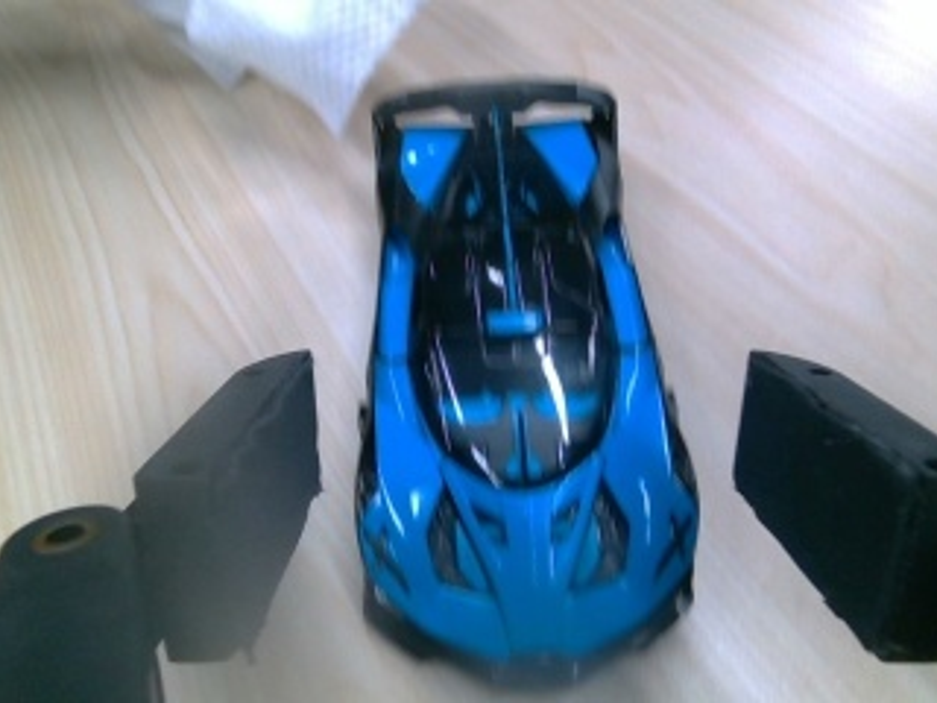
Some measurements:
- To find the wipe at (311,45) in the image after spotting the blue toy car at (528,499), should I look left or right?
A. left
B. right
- A
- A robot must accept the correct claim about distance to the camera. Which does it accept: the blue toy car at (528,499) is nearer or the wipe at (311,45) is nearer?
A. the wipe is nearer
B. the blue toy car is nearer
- B
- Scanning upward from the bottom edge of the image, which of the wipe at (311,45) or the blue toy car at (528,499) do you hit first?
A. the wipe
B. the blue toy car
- B
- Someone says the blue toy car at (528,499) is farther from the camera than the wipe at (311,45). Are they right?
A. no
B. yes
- A
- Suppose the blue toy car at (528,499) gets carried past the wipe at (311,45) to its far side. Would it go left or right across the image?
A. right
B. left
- B
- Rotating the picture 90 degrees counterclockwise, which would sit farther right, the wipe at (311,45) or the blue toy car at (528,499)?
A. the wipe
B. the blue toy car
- B
